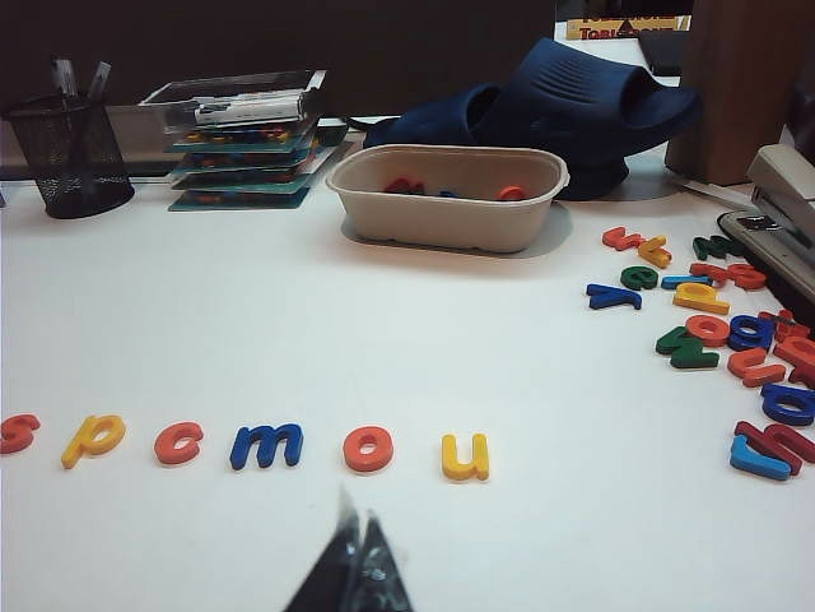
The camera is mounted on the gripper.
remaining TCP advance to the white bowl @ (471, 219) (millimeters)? The axial distance from the jaws to the white bowl @ (471, 219) is 330 mm.
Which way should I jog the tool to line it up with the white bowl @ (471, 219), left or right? Aligning the TCP with the white bowl @ (471, 219) requires a shift to the right.
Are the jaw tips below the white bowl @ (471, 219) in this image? Yes.
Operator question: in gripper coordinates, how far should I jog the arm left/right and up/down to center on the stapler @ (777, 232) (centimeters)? The alignment correction needed for the stapler @ (777, 232) in the gripper frame is 26.0 cm to the right and 9.1 cm down.
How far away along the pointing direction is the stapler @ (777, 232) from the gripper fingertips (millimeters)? In the pointing direction, the distance still to close between the jaws and the stapler @ (777, 232) is 323 mm.
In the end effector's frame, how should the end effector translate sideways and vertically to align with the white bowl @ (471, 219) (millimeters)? To line the gripper up with the white bowl @ (471, 219) in its own frame, it should move 44 mm to the right and 86 mm down.
